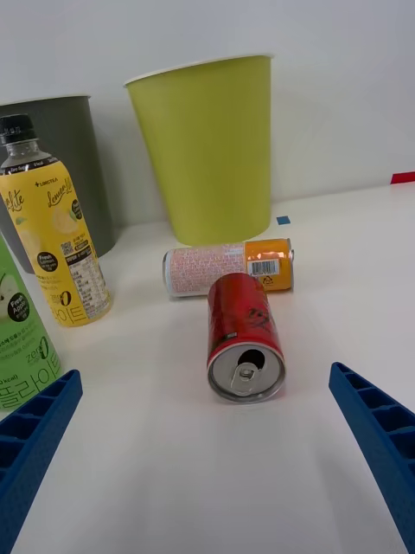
**Question:** Estimate depth: the surface at (320, 234). (Unit: cm) Tell me briefly.
**Answer:** About 47.4cm from the camera.

**Question:** distance camera the surface at (249, 401)
(Unit: cm) Tell me briefly.
**Answer:** About 23.5cm from the camera.

**Question:** How far is the surface at (303, 497) from where the picture was taken? (Unit: cm) Answer in a sentence.
**Answer:** Its depth is about 17.5cm.

**Question:** How far off is the surface at (65, 238) from whoever took this picture? (Unit: cm) Tell me briefly.
**Answer:** Maybe 32.6cm.

**Question:** Does the surface at (209, 50) fall at a range of less than 24cm from the camera? (Y/N)
**Answer:** N.

**Question:** what's the real distance the surface at (147, 504) to the surface at (209, 50)
(Unit: cm) Tell me briefly.
**Answer:** Somewhere around 59.2cm.

**Question:** For the log: distance between the surface at (65, 238) and the surface at (249, 401)? (Unit: cm) Tell me briefly.
**Answer:** Best guess: 22.6cm.

**Question:** Which is nearer in depth, the surface at (147, 504) or the surface at (384, 48)? Answer in a sentence.
**Answer:** The nearer one is the surface at (147, 504).

